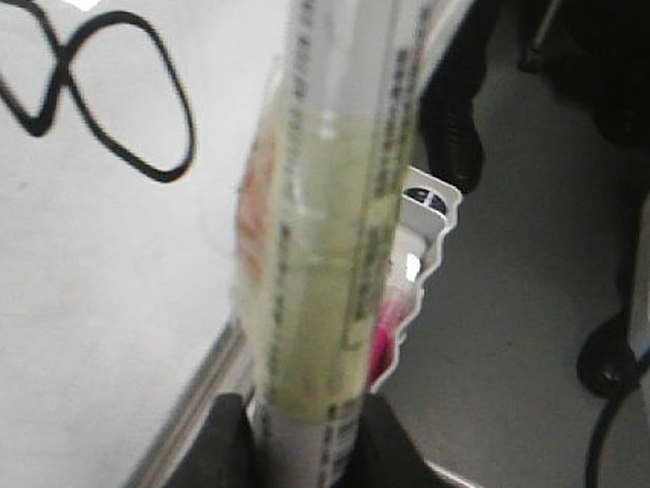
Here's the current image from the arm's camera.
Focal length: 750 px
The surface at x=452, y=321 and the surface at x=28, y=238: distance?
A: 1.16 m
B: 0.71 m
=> A
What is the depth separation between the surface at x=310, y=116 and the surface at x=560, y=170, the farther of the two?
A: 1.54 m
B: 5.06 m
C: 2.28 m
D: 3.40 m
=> A
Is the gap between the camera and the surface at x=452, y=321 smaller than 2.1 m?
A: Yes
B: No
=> A
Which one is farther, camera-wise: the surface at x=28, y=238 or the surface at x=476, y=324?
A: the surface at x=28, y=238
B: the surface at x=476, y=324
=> B
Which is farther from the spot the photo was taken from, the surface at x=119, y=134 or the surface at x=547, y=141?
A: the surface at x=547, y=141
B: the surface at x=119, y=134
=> A
